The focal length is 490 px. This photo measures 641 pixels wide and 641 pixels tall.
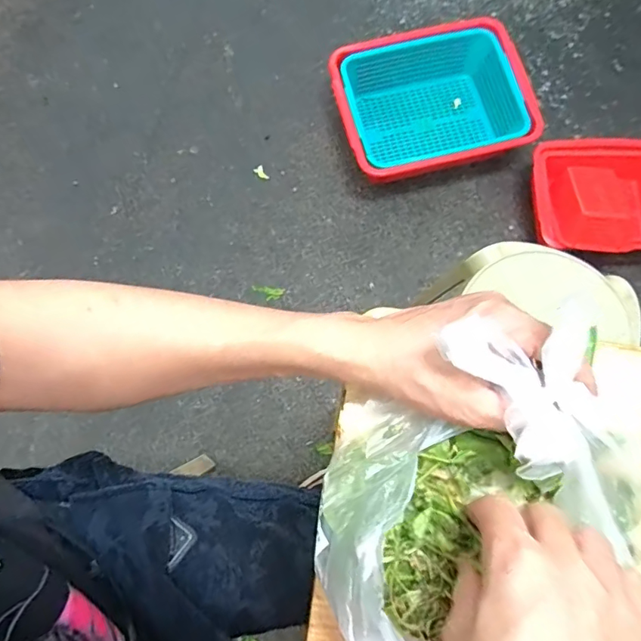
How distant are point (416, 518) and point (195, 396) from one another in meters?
0.85

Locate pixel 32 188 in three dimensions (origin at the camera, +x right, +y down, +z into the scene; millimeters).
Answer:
(-712, -326, 1214)

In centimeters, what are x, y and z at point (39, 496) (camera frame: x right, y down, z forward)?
(-27.1, 16.9, 47.4)

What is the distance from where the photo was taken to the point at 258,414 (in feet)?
3.55

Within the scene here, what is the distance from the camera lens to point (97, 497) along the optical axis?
0.46 m

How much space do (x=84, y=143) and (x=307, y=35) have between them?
646 millimetres

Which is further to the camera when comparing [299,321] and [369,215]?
[369,215]

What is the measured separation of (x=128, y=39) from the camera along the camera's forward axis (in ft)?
4.17

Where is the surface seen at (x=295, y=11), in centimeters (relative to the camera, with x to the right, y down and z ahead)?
(-6.6, -83.6, 133.0)

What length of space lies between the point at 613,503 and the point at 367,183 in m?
0.98

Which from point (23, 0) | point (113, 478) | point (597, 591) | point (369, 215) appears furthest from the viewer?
point (23, 0)

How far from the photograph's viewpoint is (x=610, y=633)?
0.683 feet

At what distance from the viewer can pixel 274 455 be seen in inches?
41.72

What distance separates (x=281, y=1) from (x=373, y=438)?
4.543ft

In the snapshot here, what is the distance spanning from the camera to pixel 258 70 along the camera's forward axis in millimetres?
1275

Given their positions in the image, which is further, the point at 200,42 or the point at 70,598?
the point at 200,42

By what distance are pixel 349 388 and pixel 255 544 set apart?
237 mm

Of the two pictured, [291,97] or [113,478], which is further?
[291,97]

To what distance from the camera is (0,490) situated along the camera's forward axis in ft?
1.61

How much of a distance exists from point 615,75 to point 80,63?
1390mm

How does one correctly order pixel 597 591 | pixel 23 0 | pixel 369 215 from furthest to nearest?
pixel 23 0, pixel 369 215, pixel 597 591

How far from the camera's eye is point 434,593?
297mm

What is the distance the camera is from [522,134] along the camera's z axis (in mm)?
1105
